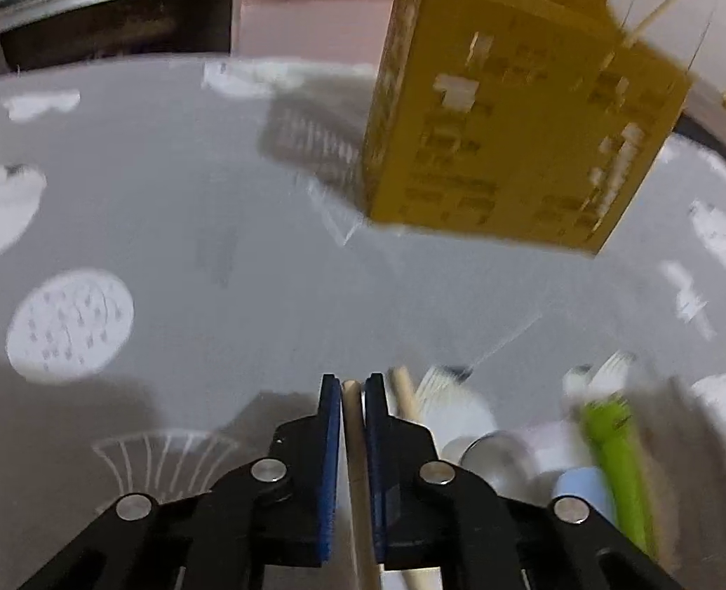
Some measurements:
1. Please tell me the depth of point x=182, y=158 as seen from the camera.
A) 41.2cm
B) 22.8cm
B
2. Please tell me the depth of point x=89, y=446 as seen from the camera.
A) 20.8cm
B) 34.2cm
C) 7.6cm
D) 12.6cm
D
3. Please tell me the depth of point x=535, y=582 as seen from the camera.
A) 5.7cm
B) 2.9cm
A
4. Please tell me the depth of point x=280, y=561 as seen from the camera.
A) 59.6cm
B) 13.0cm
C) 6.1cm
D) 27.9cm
C
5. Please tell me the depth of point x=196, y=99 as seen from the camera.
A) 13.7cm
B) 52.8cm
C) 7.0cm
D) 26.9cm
D
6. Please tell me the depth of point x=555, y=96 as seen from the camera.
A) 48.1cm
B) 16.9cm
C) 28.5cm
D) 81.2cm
B
